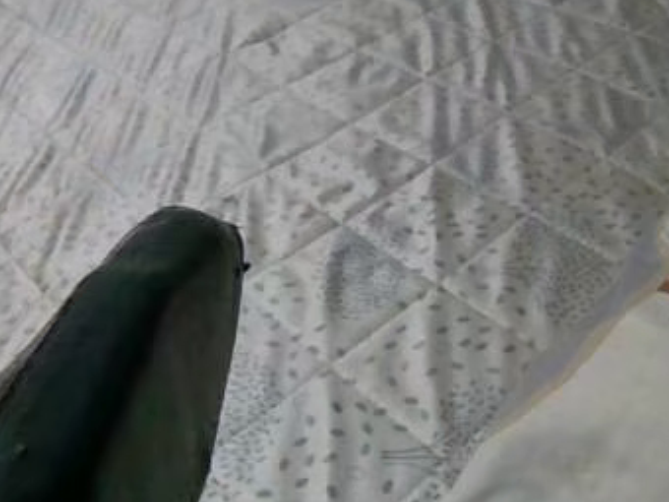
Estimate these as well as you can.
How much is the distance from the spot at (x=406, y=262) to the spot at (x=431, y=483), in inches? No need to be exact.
Straight line: 7 inches.
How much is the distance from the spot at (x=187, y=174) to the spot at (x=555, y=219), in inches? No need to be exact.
Straight line: 12 inches.
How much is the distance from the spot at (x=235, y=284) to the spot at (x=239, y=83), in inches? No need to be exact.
Straight line: 27 inches.
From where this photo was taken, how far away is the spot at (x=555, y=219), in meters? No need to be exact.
0.57 meters, roughly.
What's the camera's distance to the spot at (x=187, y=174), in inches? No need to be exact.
26 inches from the camera.
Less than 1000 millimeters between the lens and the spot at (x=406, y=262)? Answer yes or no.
yes
